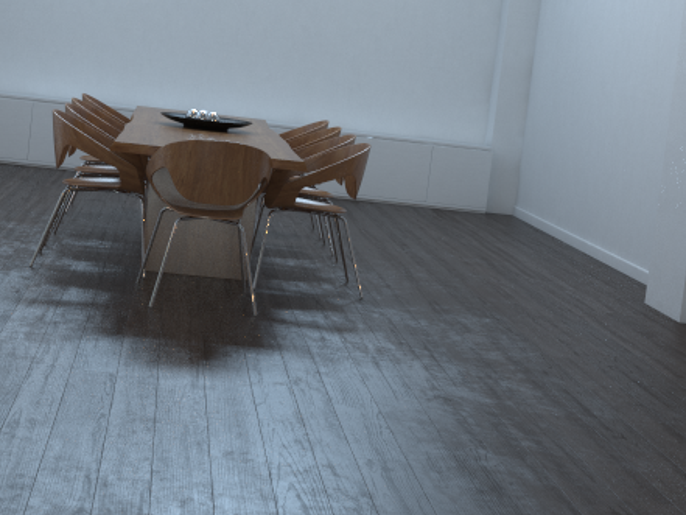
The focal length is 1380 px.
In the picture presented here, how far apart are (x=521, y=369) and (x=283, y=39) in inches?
289

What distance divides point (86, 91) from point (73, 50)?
1.29ft

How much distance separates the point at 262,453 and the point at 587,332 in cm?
330

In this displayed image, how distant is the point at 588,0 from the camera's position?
1139 cm

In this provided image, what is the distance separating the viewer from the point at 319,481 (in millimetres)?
4278

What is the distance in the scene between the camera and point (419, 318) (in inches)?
284

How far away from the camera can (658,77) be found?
9.59 meters

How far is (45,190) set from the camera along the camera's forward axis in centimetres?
1077

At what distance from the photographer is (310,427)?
4.88 metres

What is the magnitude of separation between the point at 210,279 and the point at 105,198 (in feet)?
10.9

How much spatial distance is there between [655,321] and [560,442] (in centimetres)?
312

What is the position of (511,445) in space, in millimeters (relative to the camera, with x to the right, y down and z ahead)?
(594, 662, 4952)

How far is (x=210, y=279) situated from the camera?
764 cm

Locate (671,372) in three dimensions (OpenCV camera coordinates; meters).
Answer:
(1.55, 0.54, 6.58)

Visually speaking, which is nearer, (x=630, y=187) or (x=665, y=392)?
(x=665, y=392)

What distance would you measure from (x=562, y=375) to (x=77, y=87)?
776 cm

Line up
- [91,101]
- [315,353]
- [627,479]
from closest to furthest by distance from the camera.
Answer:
1. [627,479]
2. [315,353]
3. [91,101]

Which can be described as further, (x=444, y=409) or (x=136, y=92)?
(x=136, y=92)

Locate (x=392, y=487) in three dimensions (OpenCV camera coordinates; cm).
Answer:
(15, 70, 430)

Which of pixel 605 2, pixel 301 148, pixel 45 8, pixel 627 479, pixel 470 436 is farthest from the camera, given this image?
pixel 45 8

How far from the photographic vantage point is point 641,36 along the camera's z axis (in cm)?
1001

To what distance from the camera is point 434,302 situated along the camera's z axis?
7745 millimetres
